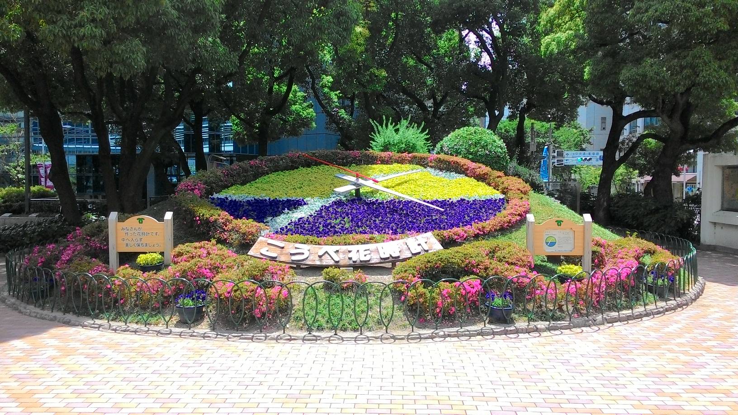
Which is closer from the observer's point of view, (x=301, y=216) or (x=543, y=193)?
(x=301, y=216)

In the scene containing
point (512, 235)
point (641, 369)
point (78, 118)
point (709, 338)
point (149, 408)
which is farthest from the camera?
point (78, 118)

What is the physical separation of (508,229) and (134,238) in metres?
6.70

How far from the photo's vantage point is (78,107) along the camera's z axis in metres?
18.1

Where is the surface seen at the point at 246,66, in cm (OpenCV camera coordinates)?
(-442, -510, 1802)

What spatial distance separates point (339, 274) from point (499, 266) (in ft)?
7.39

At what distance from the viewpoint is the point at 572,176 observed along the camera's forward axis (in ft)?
124

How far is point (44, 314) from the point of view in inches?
280

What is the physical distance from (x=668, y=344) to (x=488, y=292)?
212 cm

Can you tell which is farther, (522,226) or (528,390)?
(522,226)

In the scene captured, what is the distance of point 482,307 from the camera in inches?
263

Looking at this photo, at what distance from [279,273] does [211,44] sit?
7237mm

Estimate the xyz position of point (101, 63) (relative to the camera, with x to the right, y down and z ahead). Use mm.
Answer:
(-5160, -2775, 9625)

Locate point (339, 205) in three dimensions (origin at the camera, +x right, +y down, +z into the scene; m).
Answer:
(-0.61, -0.05, 10.36)

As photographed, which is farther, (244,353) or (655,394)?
(244,353)

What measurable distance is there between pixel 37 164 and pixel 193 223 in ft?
105

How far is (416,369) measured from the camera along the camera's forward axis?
5.06 metres

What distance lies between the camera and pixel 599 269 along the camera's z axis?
286 inches

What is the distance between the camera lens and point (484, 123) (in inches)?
1796

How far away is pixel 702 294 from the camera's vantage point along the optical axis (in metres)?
8.55

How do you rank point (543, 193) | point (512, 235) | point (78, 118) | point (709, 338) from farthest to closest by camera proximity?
point (78, 118), point (543, 193), point (512, 235), point (709, 338)

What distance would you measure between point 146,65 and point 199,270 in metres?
6.27

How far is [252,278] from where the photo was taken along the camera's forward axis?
6.71 m
